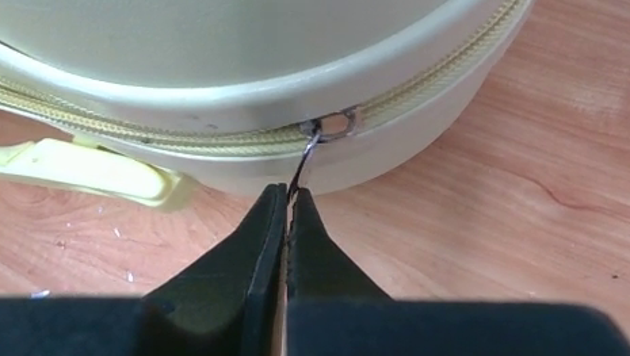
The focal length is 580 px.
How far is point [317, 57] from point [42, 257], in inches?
about 8.1 inches
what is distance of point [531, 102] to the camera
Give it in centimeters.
about 24.2 centimeters
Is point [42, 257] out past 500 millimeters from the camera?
no
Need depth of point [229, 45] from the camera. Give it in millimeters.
about 107 millimeters
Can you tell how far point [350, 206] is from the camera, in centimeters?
about 24.6 centimeters
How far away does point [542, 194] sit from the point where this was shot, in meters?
about 0.233 meters
